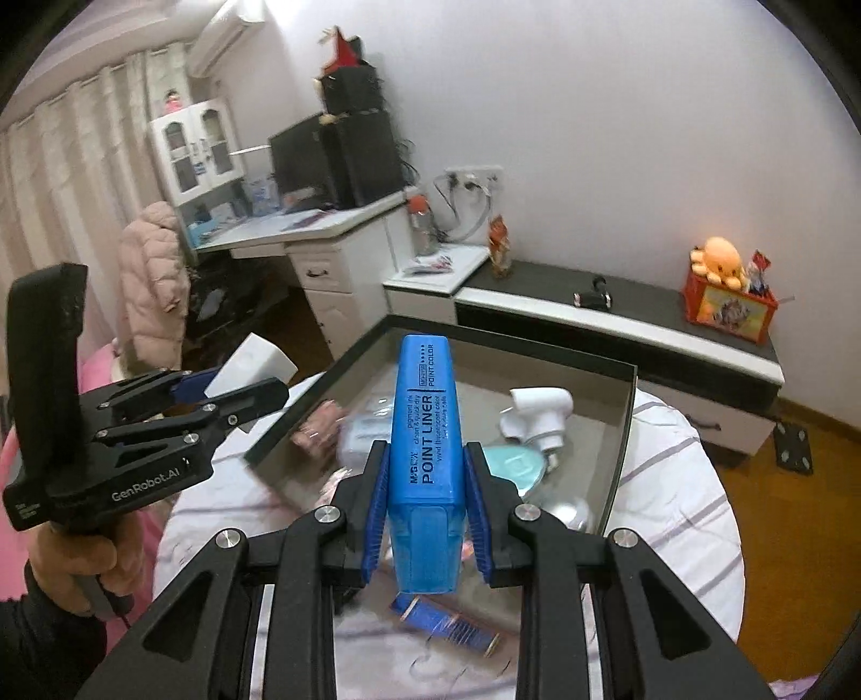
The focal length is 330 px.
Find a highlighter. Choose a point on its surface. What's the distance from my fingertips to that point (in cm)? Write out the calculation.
Where the fingertips would meet: pixel (427, 461), depth ≈ 12.9 cm
Highlighter: pixel (425, 457), depth ≈ 10.6 cm
Forward = object depth - fingertip depth = 10.6 - 12.9 = -2.3 cm
Right of the fingertips ≈ -0.1 cm
Down from the fingertips ≈ -0.8 cm
Straight-line distance = √(forward² + right² + down²) = √((-2.3)² + (-0.1)² + (-0.8)²) = 2.4 cm
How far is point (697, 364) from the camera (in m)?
0.73
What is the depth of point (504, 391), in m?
0.34
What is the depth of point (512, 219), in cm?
117.8
